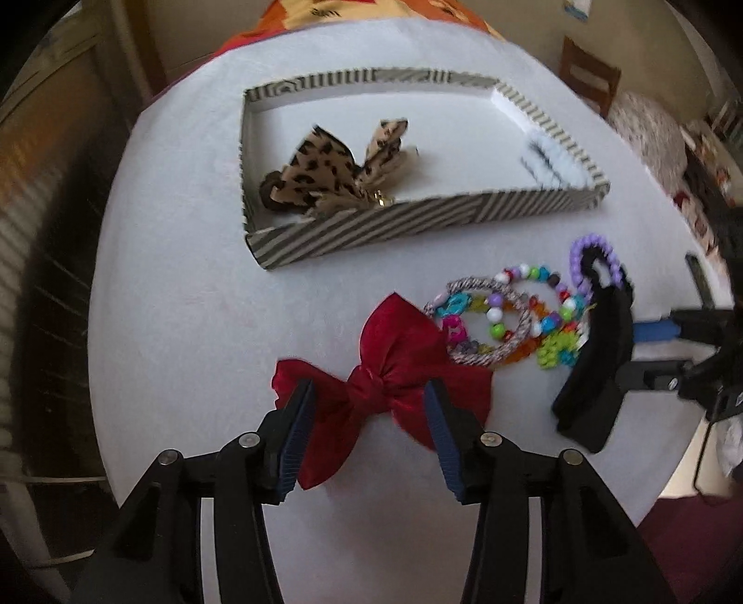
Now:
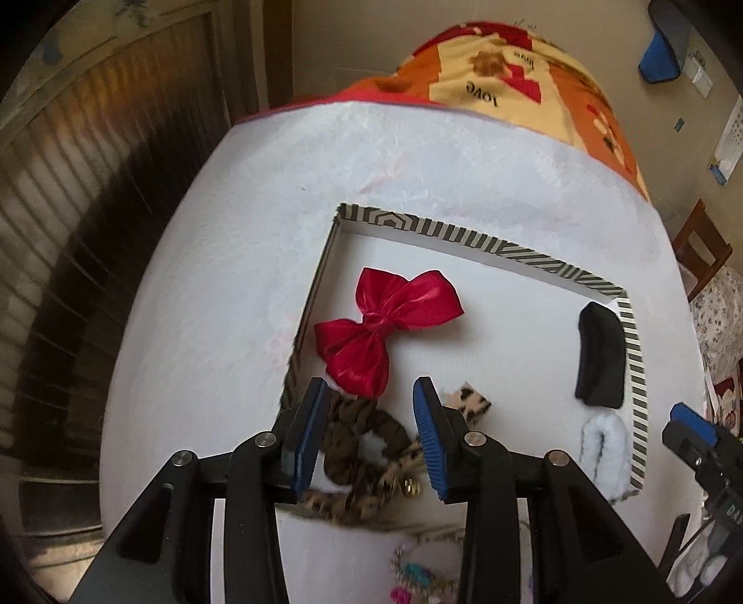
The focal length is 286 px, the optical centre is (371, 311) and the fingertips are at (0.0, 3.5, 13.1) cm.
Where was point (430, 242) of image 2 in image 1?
[320, 92]
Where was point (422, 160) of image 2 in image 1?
[294, 60]
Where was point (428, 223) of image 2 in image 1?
[312, 78]
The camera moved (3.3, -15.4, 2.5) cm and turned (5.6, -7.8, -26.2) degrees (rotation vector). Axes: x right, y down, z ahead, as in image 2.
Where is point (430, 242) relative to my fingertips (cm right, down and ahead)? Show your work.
In image 1: (320, 92)
Lens distortion: too large to triangulate
Depth ≈ 24.6 cm
Right of the camera ≈ 5.2 cm
Down from the camera ≈ -6.2 cm
Offset = (right, down, depth) - fingertips = (5.2, -6.2, 24.6) - (0.0, 3.5, 13.1) = (5.2, -9.7, 11.5) cm
If I closed now, would that point be between the fingertips? no
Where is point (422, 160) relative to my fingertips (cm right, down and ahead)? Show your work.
In image 1: (294, 60)
Lens distortion: too large to triangulate
Depth ≈ 27.6 cm
Right of the camera ≈ 5.5 cm
Down from the camera ≈ -16.4 cm
Offset = (right, down, depth) - fingertips = (5.5, -16.4, 27.6) - (0.0, 3.5, 13.1) = (5.5, -19.9, 14.5) cm
If I closed now, would that point be between the fingertips? no
